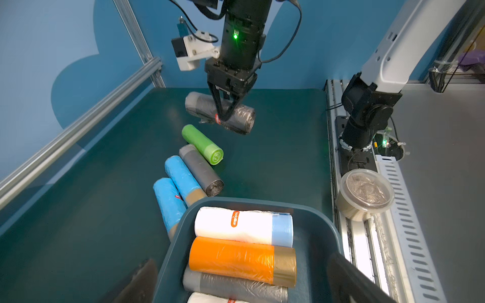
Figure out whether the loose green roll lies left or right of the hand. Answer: To grasp the loose green roll, the jaws have to slide left.
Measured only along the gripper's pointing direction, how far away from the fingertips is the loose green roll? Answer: Only counting the approach direction, the loose green roll is forward of the fingertip plane by 34.2 centimetres.
